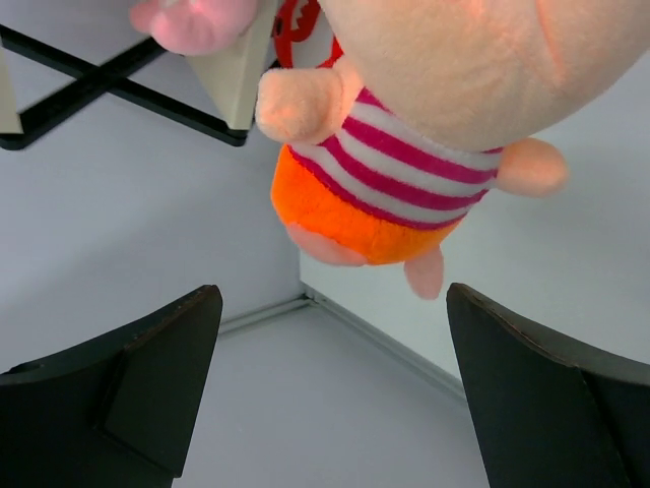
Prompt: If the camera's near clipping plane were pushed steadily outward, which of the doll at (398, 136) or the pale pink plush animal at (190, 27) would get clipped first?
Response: the doll

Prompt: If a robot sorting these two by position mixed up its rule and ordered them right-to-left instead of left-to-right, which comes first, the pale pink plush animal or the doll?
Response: the doll

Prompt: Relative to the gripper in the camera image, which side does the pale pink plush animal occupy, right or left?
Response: left

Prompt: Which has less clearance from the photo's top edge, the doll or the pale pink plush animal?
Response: the pale pink plush animal

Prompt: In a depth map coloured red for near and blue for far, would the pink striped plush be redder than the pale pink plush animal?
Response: yes

